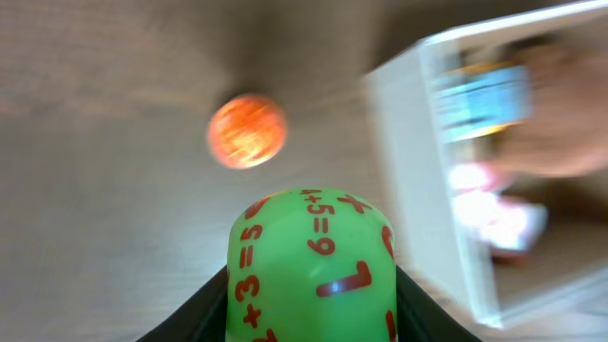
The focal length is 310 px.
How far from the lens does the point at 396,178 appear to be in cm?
27.3

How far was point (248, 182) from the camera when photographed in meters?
0.26

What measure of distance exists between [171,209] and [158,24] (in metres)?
0.14

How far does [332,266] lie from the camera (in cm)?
7.0

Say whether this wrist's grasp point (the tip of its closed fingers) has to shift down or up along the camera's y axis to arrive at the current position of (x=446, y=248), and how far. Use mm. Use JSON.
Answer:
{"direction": "down", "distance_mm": 22}

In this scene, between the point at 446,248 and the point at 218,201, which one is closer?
the point at 446,248

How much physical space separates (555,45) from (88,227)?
0.39 meters

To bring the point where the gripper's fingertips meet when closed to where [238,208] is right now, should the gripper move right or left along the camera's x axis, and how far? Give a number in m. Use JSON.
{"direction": "left", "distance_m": 0.056}

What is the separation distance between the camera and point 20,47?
21.9cm

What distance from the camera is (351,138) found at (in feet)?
0.90

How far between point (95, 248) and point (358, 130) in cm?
23.6

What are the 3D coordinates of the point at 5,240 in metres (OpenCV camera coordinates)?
(-0.224, 0.052, 0.228)

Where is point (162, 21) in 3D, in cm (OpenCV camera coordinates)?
(-11.0, -11.5, 23.4)

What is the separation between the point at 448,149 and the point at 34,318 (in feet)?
1.08

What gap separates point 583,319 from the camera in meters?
0.35

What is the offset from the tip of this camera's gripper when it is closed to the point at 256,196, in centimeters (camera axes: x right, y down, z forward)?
(-4.1, -1.3, 16.7)

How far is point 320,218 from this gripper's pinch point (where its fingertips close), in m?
0.03

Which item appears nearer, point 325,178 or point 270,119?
point 270,119

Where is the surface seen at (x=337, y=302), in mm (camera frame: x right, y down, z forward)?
(7, 29, 67)

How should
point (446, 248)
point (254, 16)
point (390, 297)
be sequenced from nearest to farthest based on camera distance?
point (390, 297) < point (446, 248) < point (254, 16)

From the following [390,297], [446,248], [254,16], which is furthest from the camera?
[254,16]

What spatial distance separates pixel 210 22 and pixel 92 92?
0.341 feet

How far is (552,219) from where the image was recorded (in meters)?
0.29

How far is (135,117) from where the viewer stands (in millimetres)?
237

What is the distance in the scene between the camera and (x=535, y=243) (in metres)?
0.27

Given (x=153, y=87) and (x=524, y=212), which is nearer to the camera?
(x=153, y=87)

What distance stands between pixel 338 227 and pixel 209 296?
0.03m
